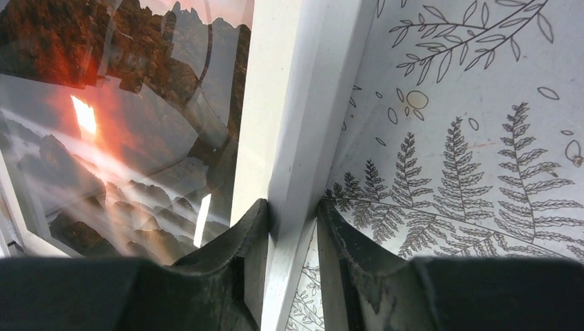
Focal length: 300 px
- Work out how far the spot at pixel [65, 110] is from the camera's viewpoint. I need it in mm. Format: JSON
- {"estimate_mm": 211}
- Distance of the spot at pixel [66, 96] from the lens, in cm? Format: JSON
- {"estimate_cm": 20.4}
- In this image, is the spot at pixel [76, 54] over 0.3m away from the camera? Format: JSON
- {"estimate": false}
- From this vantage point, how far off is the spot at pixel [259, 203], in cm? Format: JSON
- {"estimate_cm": 13.5}
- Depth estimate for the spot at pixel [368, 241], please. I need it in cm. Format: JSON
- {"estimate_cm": 9.1}
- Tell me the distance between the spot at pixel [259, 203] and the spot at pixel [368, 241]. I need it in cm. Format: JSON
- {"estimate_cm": 5.9}
